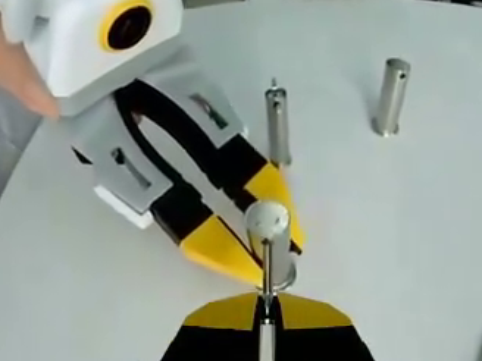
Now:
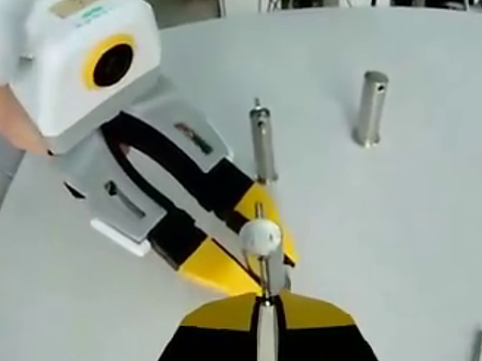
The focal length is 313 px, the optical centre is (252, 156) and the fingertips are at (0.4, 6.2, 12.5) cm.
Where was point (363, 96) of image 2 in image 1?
[384, 84]
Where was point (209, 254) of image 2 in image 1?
[213, 232]
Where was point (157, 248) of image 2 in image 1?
[159, 220]
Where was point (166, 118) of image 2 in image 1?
[182, 88]
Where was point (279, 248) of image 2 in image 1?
[286, 233]
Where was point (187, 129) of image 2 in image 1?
[202, 102]
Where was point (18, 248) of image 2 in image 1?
[24, 223]
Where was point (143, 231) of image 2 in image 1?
[146, 201]
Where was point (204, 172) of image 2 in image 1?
[217, 147]
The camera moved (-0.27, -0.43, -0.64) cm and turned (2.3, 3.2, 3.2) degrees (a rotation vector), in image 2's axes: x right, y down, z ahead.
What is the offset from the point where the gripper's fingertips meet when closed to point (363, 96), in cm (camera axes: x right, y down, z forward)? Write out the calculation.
Same point in image 1: (384, 84)
Lens distortion: too large to triangulate
Estimated depth ~ 23.5 cm
Right of the camera ~ 8.9 cm
Down from the camera ~ -4.8 cm
From the fingertips = (right, down, depth) - fingertips = (8.9, -4.8, 23.5) - (0.4, 6.2, 12.5) = (8.5, -11.0, 11.0) cm
Would closing now pinch that exact spot? no
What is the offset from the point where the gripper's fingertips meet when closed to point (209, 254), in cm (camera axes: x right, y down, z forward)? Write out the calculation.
Same point in image 1: (213, 232)
Lens distortion: too large to triangulate
Estimated depth ~ 14.2 cm
Right of the camera ~ -2.0 cm
Down from the camera ~ 4.7 cm
From the fingertips = (right, down, depth) - fingertips = (-2.0, 4.7, 14.2) - (0.4, 6.2, 12.5) = (-2.4, -1.5, 1.7) cm
Would closing now pinch that exact spot? no
